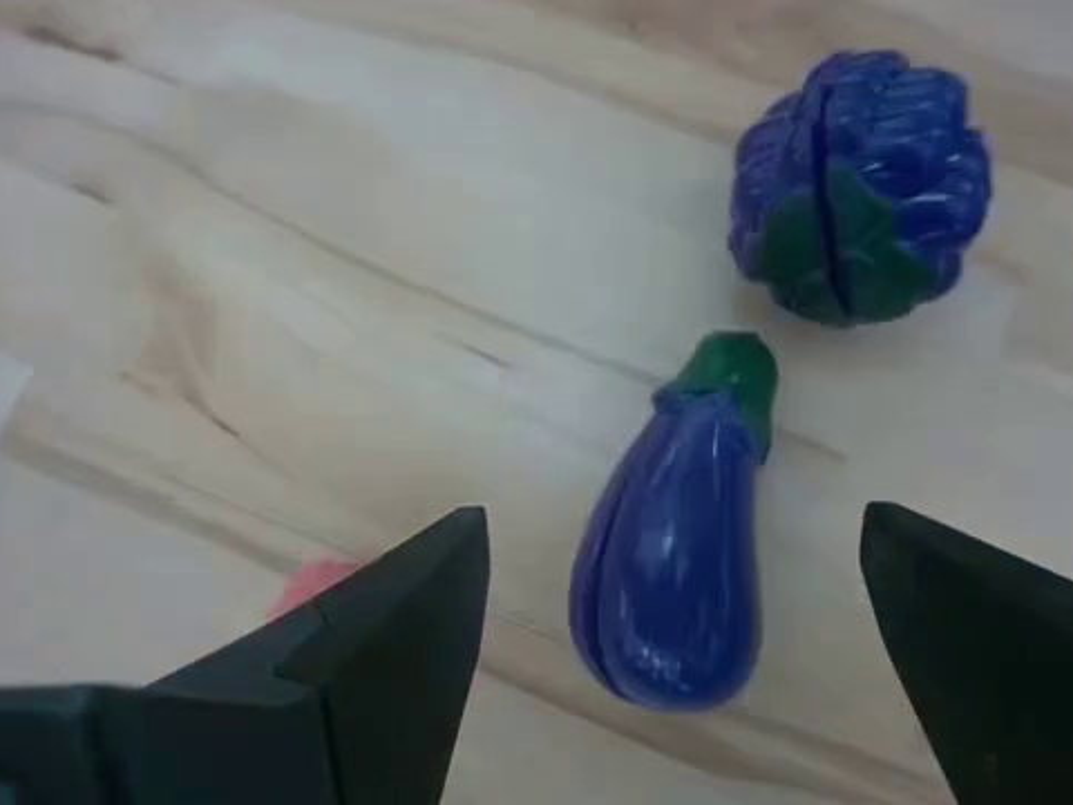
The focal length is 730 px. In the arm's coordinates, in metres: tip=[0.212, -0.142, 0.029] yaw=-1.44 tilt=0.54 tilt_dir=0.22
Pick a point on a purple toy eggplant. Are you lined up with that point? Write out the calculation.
Purple toy eggplant: at (662, 578)
Where the gripper would land: (675, 534)
Error right in the picture ~ -0.002 m
Error up in the picture ~ -0.007 m
Picture right, in the arm's axes = (cos(yaw), sin(yaw)) = (cos(-1.44), sin(-1.44)) = (0.130, -0.991)
Picture up, in the arm's axes = (-sin(yaw), cos(yaw)) = (0.991, 0.130)
Move = error right * picture right + error up * picture up = -0.002 * (0.130, -0.991) + (-0.007) * (0.991, 0.130) = (-0.007, 0.001) m
Goal = tip + move = (0.212, -0.142) + (-0.007, 0.001) = (0.205, -0.141) m
Distance to move = sqrt((-0.007)**2 + 0.001**2) = 0.007 m
Lined up (within 0.02 m)? 0.007 < 0.02, so yes
